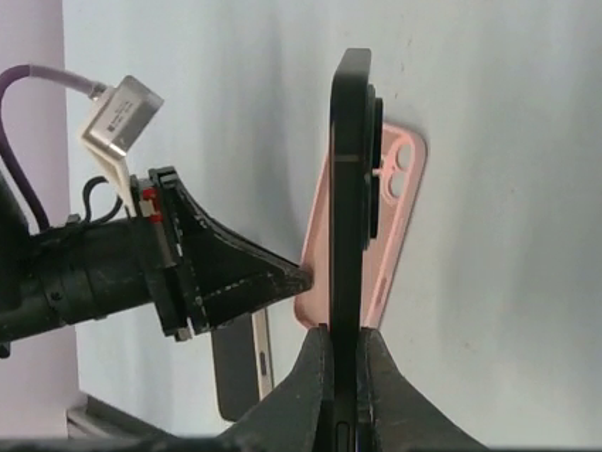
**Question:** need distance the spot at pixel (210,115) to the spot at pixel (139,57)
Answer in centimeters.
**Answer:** 17.4 cm

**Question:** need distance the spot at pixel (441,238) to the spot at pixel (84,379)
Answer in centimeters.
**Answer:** 65.9 cm

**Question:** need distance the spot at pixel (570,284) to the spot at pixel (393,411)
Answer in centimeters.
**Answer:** 20.2 cm

